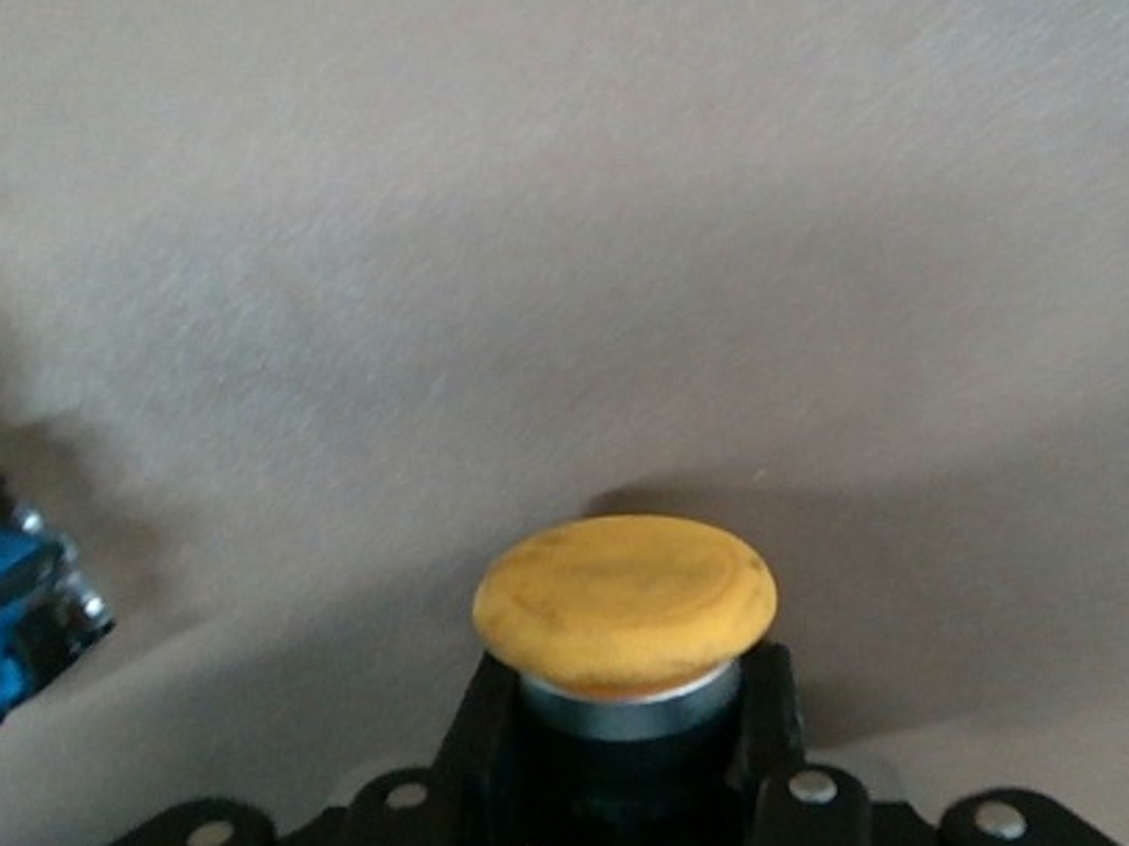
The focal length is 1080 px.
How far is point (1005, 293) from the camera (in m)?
0.15
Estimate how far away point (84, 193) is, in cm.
16.0
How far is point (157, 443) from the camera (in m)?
0.17
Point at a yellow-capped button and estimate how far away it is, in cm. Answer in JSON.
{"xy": [624, 613], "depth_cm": 13.6}
